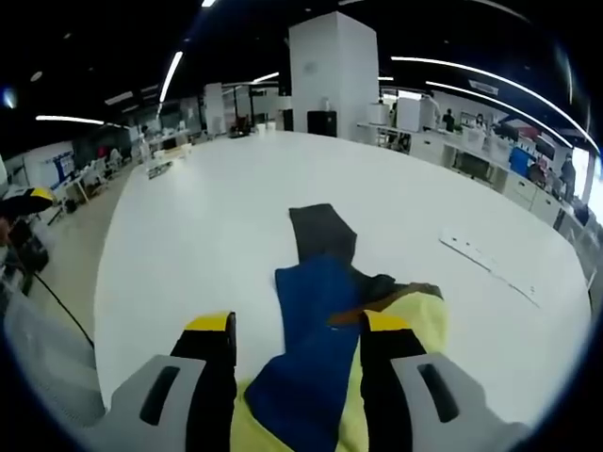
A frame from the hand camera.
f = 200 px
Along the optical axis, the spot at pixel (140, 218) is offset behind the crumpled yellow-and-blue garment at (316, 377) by 28.9 cm.
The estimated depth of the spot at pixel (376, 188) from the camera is 48.3 cm.
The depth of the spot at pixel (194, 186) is 56.2 cm.
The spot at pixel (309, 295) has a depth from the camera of 22.6 cm.
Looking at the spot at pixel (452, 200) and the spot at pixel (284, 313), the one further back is the spot at pixel (452, 200).
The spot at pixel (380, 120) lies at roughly 203.7 cm from the camera.
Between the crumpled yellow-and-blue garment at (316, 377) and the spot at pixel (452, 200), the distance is 55.4 cm.
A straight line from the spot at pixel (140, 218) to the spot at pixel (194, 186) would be 20.4 cm long.
